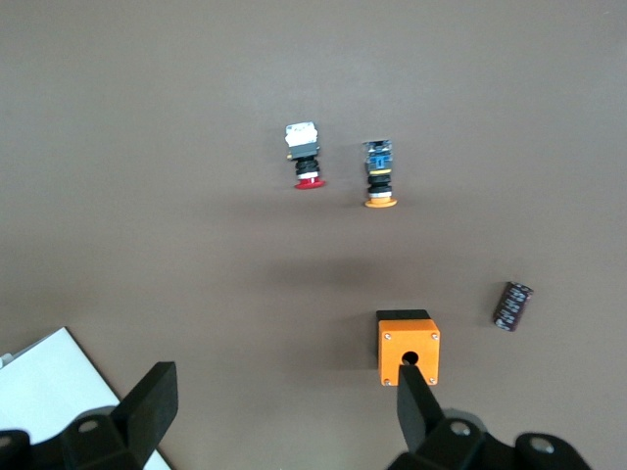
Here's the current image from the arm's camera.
Input: Can you tell how far the black cylinder at (511, 306) is from the camera, in m?
Output: 0.503
Input: Let me check the distance from the orange box at (408, 344) to the yellow-capped button at (377, 175). (Unit: m)
Output: 0.214
Input: Depth ordering question: the surface at (177, 127) in front of the surface at (531, 409) relative to the camera? Yes or no?
Output: Yes
Input: the yellow-capped button at (377, 175) further than 0.3m from cam
Yes or no?
Output: Yes
Input: Kindly provide the distance between the surface at (265, 88) and the surface at (269, 93). (Unit: m)
Output: 0.007
Input: How much distance separates the camera from the orange box at (408, 344), in m?
Output: 0.477
Input: How far back from the lens is the surface at (535, 24), in m?
Output: 0.439
Input: Find the depth of the surface at (168, 25). (Unit: m)
Output: 0.450
